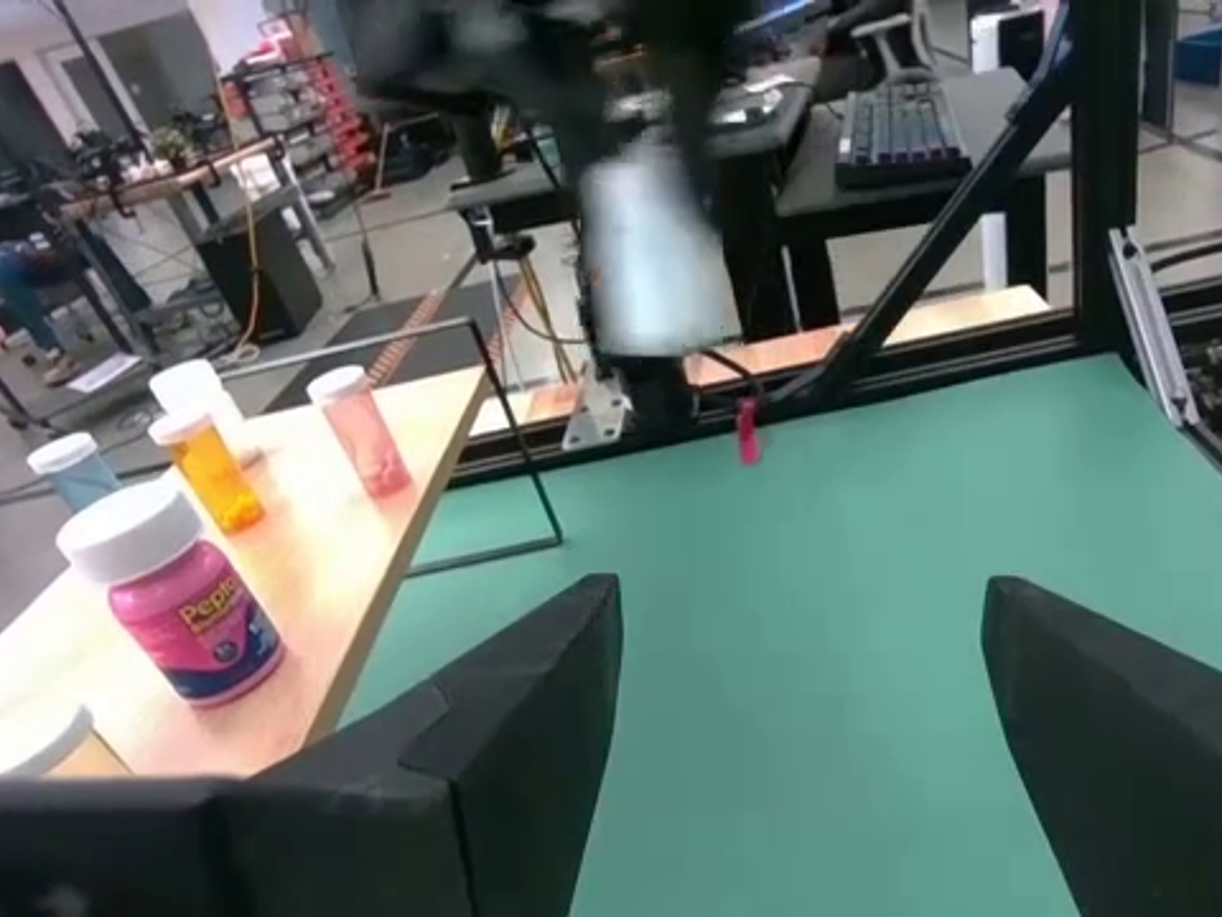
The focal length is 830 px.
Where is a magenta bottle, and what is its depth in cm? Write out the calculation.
Location: (131, 543)
Opposite edges: (104, 497), (245, 691)
Apparent span = √((245 − 104)² + (691 − 497)²) = 240 px
Physical span ≈ 8.3 cm
Distance from the camera = focal length × physical span / apparent span = 830 × 8.3 / 240 = 28.7 cm
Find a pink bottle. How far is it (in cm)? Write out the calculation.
Location: (342, 390)
Opposite edges: (331, 373), (390, 492)
Apparent span = √((390 − 331)² + (492 − 373)²) = 133 px
Physical span ≈ 6.4 cm
Distance from the camera = focal length × physical span / apparent span = 830 × 6.4 / 133 = 39.9 cm
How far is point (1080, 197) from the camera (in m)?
0.59
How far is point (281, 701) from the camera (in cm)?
30.1
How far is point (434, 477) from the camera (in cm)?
42.3
